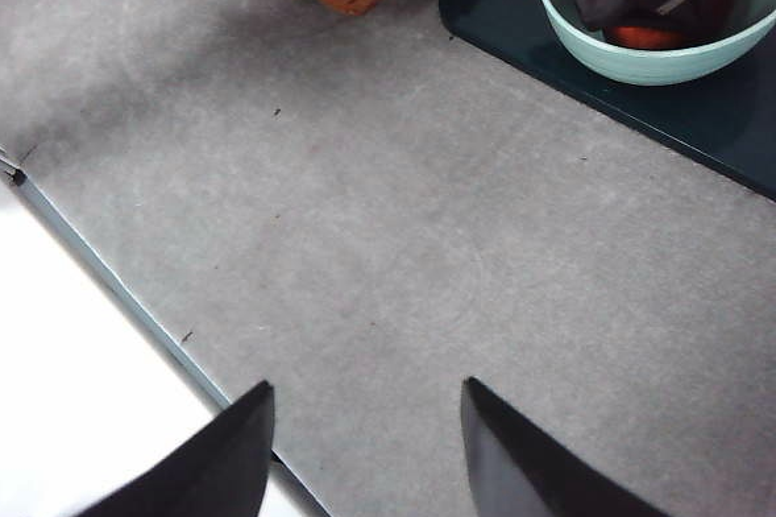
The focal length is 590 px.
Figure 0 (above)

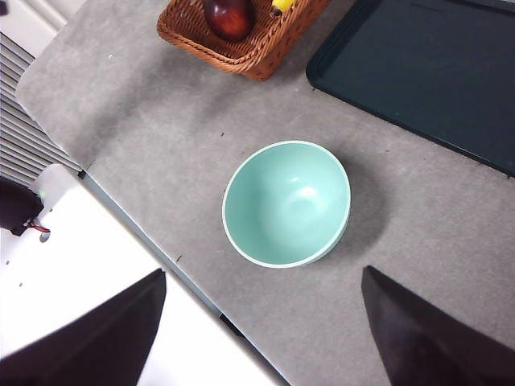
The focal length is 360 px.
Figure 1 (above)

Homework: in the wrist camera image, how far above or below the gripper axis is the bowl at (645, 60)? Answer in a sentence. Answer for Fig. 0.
I'd say 2.2 inches up.

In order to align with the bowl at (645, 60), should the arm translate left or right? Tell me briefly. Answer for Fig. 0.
Confirmed: right.

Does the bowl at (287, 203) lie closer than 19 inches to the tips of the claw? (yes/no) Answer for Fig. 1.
Yes.

